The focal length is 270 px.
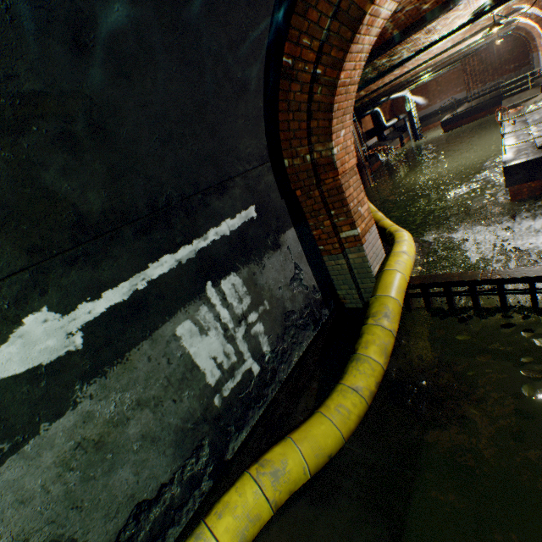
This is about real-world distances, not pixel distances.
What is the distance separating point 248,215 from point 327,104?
1650 mm

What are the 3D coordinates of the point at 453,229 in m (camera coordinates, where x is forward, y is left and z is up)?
(17.72, -11.93, 2.74)

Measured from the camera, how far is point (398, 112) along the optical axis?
131 ft

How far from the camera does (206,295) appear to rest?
2.81 meters

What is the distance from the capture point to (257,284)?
3.36m

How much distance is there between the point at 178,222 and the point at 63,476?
209 centimetres

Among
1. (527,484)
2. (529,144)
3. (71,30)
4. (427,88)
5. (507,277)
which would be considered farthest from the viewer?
(427,88)

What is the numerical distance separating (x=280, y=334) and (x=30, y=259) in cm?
265

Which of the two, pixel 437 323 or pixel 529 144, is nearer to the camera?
pixel 437 323

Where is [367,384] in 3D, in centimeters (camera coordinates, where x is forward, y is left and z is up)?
(309, -110, -130)

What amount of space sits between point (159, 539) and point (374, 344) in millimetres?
2805

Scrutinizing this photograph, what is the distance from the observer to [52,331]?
6.14 ft

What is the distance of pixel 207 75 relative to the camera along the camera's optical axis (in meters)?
2.43

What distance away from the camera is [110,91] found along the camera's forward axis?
1.85 meters

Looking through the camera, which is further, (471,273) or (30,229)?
(471,273)

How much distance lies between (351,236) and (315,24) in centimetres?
252

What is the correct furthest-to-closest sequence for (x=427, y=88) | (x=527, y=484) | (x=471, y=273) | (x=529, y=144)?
(x=427, y=88) → (x=529, y=144) → (x=471, y=273) → (x=527, y=484)

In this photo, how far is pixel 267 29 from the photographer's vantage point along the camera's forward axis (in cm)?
271

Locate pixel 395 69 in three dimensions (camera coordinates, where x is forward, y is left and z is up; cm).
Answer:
(1057, -487, 788)

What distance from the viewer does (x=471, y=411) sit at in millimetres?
2922

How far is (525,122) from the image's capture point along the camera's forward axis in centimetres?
1227

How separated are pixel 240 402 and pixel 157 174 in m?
2.49

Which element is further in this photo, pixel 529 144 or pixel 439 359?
pixel 529 144
